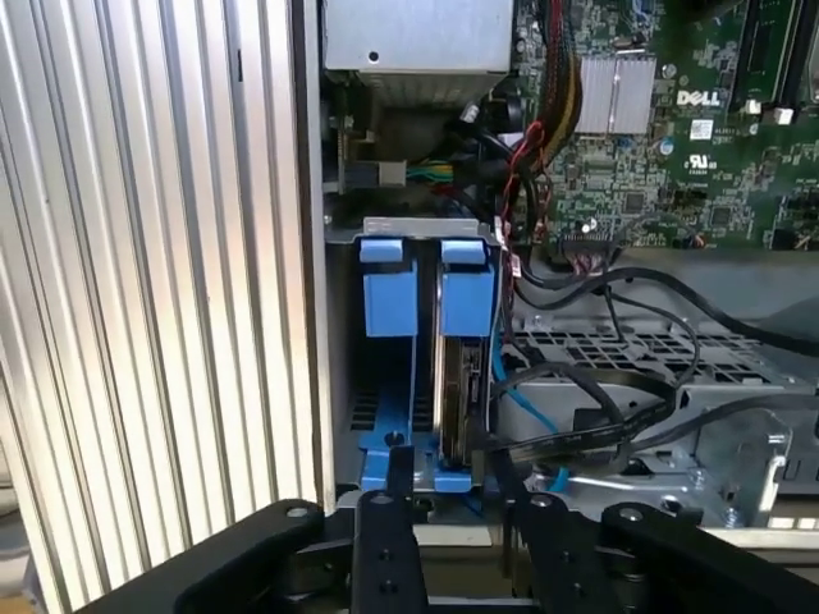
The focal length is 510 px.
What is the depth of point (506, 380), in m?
0.26
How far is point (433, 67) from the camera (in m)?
0.17
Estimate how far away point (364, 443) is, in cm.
25.3
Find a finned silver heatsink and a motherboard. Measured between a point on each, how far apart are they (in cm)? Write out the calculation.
Finned silver heatsink: at (618, 83), depth: about 29.4 cm
Motherboard: at (721, 154), depth: about 31.2 cm
Difference in the image plane: about 8.0 cm
Depth difference = 31.2 - 29.4 = 1.8 cm
Distance = sqrt(difference in the image plane^2 + depth difference^2) = sqrt(8.0^2 + 1.8^2) = 8.2 cm
